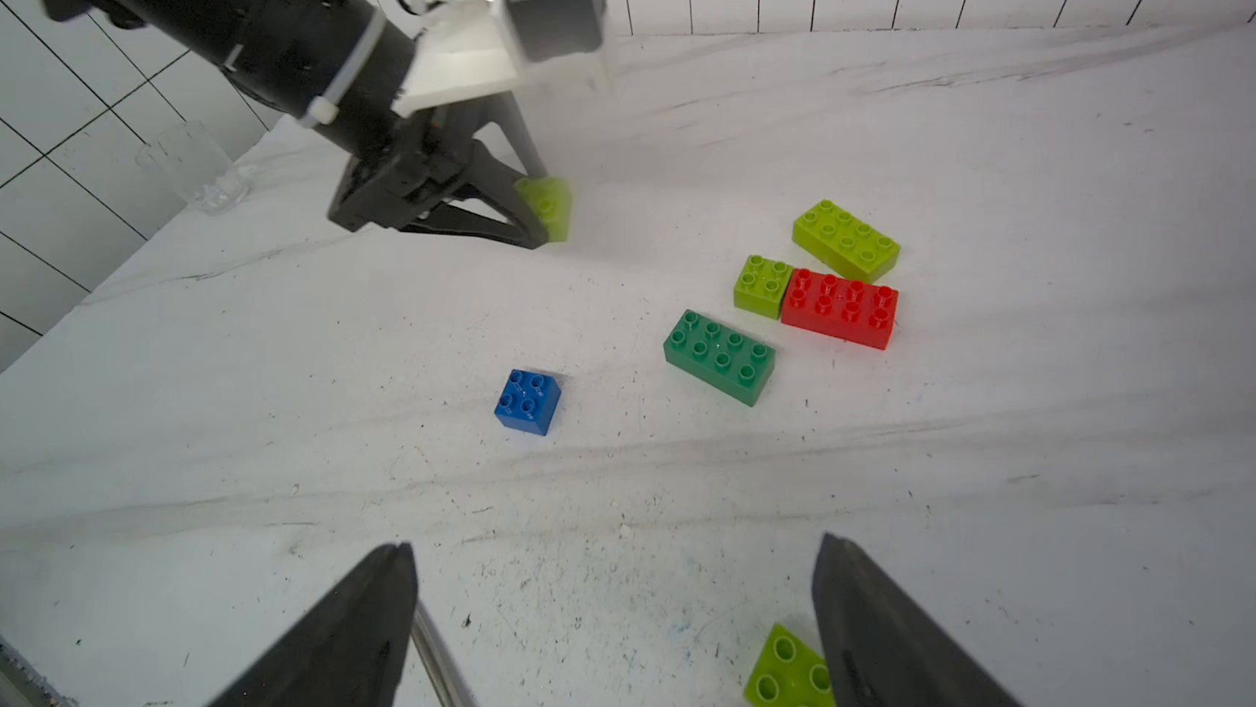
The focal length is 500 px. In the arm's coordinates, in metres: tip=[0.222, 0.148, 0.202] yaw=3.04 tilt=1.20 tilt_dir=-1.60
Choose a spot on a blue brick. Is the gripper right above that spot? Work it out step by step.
Blue brick: pixel (523, 411)
Spot straight below the gripper: (690, 685)
Gap right in the image ≈ -0.090 m
Gap up in the image ≈ 0.128 m
Image right, in the arm's axes = (cos(yaw), sin(yaw)) = (cos(3.04), sin(3.04)) = (-0.995, 0.101)
Image up, in the arm's axes = (-sin(yaw), cos(yaw)) = (-0.101, -0.995)
Move = gap right × image right + gap up × image up = -0.090 × (-0.995, 0.101) + 0.128 × (-0.101, -0.995) = (0.077, -0.136) m
Goal = tip + move = (0.222, 0.148) + (0.077, -0.136) = (0.299, 0.012) m
Length of the move = √(0.077² + (-0.136)²) = 0.156 m
Lined up (within 0.02 m)? 0.156 ≥ 0.02, so no
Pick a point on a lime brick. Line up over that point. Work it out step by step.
Lime brick: pixel (834, 236)
Spot straight below the gripper: (690, 685)
Gap right in the image ≈ 0.126 m
Gap up in the image ≈ 0.234 m
Image right, in the arm's axes = (cos(yaw), sin(yaw)) = (cos(3.04), sin(3.04)) = (-0.995, 0.101)
Image up, in the arm's axes = (-sin(yaw), cos(yaw)) = (-0.101, -0.995)
Move = gap right × image right + gap up × image up = 0.126 × (-0.995, 0.101) + 0.234 × (-0.101, -0.995) = (-0.149, -0.220) m
Goal = tip + move = (0.222, 0.148) + (-0.149, -0.220) = (0.073, -0.072) m
Length of the move = √((-0.149)² + (-0.220)²) = 0.266 m
Lined up already (within 0.02 m)? 0.266 ≥ 0.02, so no
